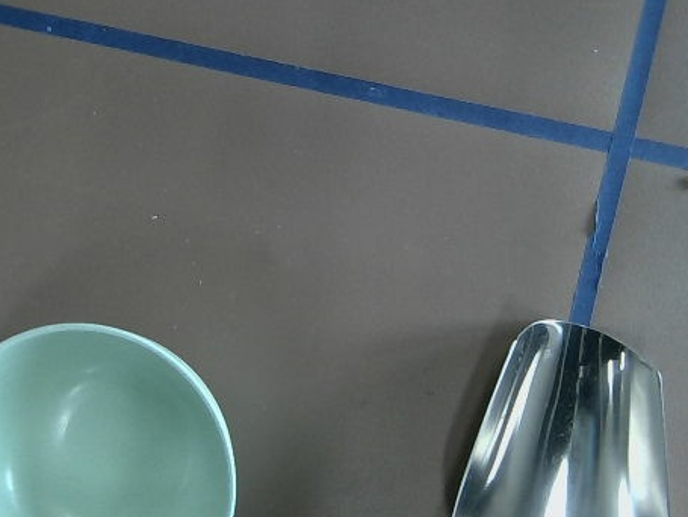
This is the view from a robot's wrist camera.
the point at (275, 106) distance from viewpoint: 0.343 metres
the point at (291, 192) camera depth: 0.345 metres
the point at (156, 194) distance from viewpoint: 0.345 metres
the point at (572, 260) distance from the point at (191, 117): 0.200 metres
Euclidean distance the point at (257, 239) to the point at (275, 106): 0.066 metres
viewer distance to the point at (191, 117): 0.344 metres
